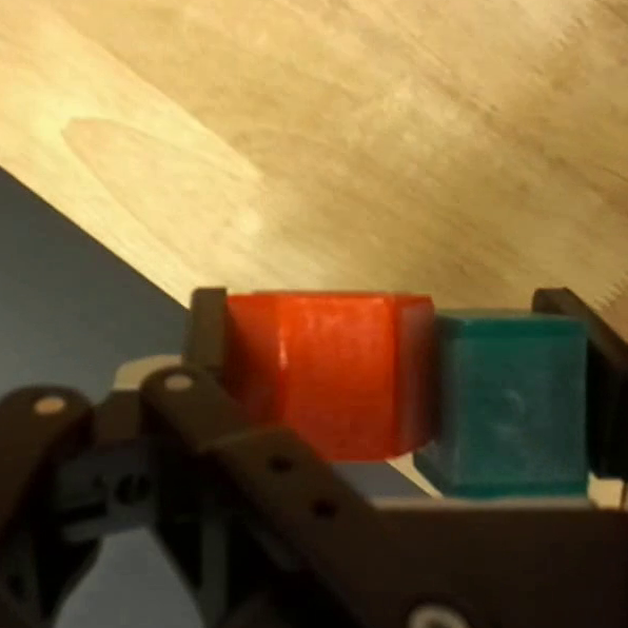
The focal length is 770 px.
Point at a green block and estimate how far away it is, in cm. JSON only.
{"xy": [504, 450], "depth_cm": 14.0}
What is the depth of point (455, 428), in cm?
14.1
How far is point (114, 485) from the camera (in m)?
0.114
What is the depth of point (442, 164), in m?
0.313
